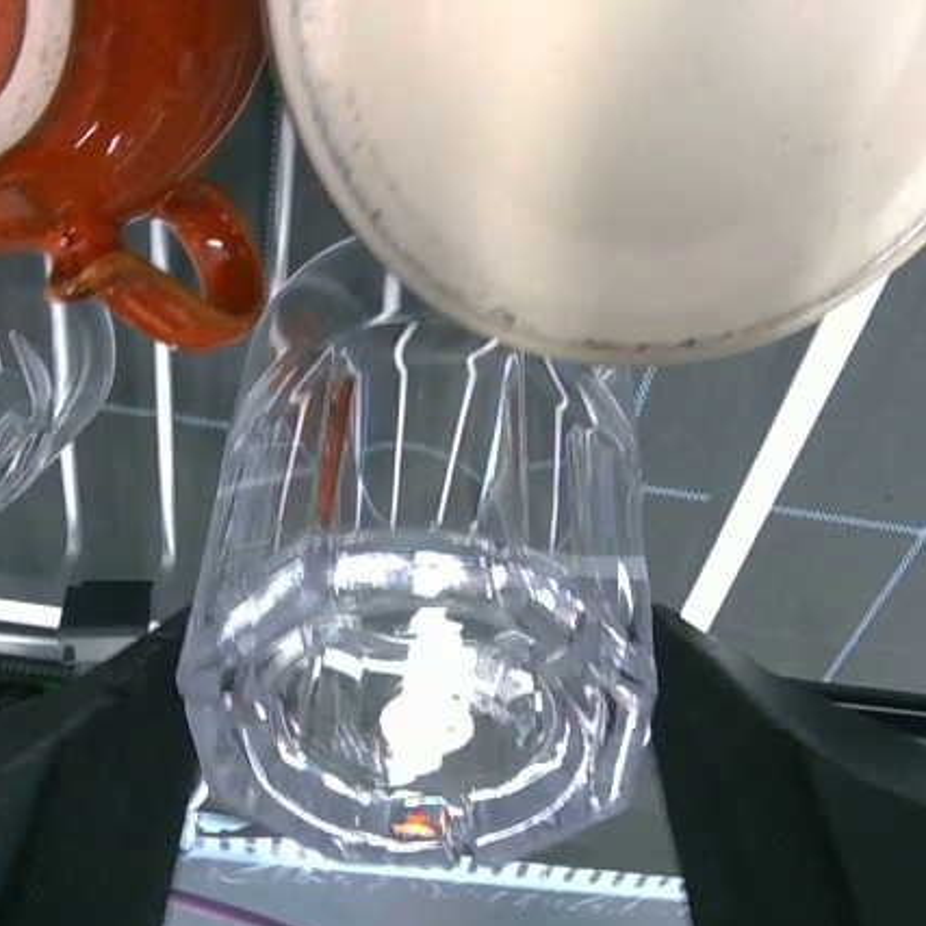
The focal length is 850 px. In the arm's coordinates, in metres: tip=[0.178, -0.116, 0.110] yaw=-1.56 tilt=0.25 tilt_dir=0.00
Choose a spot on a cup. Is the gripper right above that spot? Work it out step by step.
Cup: pixel (415, 673)
Going straight down, the gripper lands at: (425, 629)
Error right in the image ≈ -0.001 m
Error up in the image ≈ 0.020 m, ignoring height (the point only appears below the landing spot because of the viewpoint)
Image right, in the arm's axes = (cos(yaw), sin(yaw)) = (cos(-1.56), sin(-1.56)) = (0.011, -1.000)
Image up, in the arm's axes = (-sin(yaw), cos(yaw)) = (1.000, 0.011)
Move = error right · image right + error up · image up = -0.001 · (0.011, -1.000) + 0.020 · (1.000, 0.011) = (0.020, 0.001) m
New position = tip + move = (0.178, -0.116) + (0.020, 0.001) = (0.198, -0.115) m
Length of the move = √(0.020² + 0.001²) = 0.02002 m
Lined up (within 0.02 m)? 0.02002 ≥ 0.02, so no
